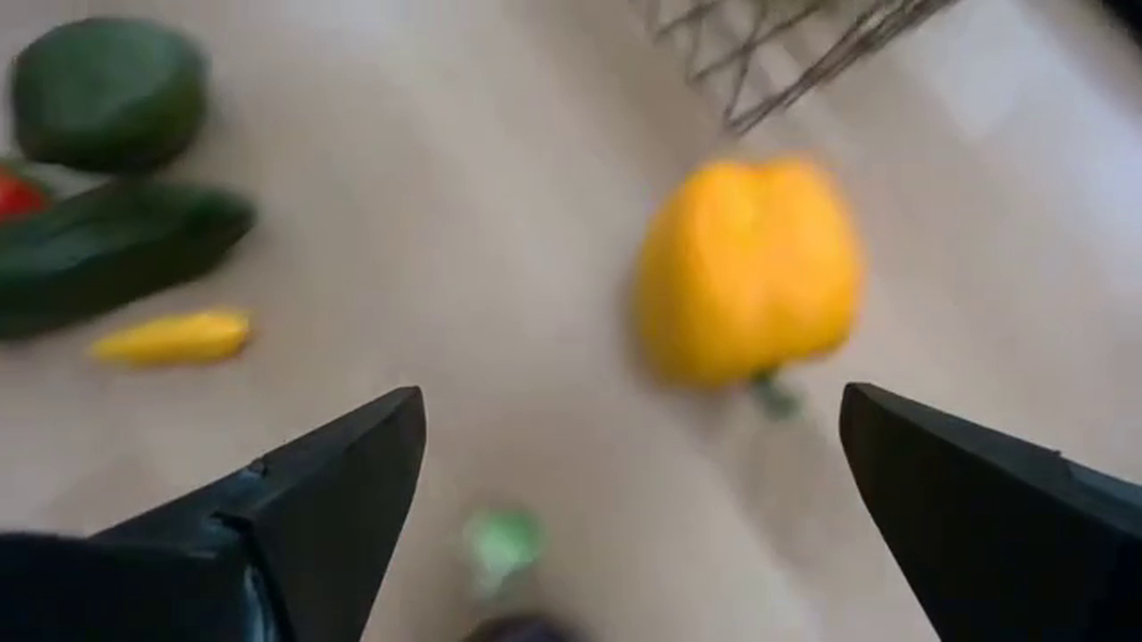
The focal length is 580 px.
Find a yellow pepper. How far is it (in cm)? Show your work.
Position in the image: (750, 268)
Opposite edges: (636, 276), (864, 269)
Span in the image = √((864 − 636)² + (276 − 269)²) = 228 px
True span ≈ 7.9 cm
Depth = focal length × true span / span in the image = 580 × 7.9 / 228 = 20.1 cm
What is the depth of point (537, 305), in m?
0.25
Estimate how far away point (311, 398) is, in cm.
23.8
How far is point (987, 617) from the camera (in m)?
0.07
